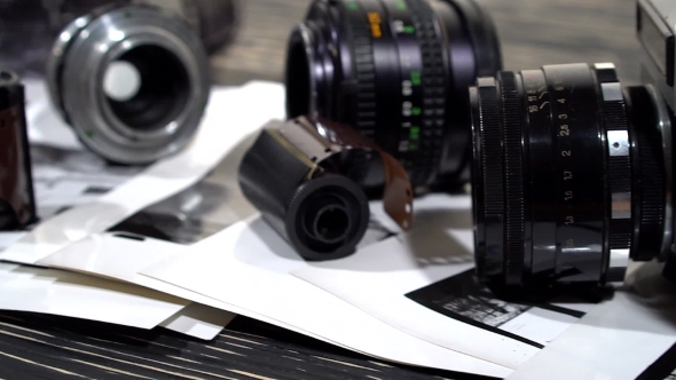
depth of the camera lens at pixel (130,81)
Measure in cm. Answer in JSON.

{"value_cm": 47.4}

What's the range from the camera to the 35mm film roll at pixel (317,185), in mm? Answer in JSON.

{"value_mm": 366}

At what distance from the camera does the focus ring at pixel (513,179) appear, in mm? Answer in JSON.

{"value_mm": 336}

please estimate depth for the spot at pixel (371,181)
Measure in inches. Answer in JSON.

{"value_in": 15.9}

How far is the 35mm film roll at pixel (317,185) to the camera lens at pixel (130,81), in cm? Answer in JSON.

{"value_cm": 13.5}

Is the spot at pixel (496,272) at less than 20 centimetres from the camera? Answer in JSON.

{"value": false}

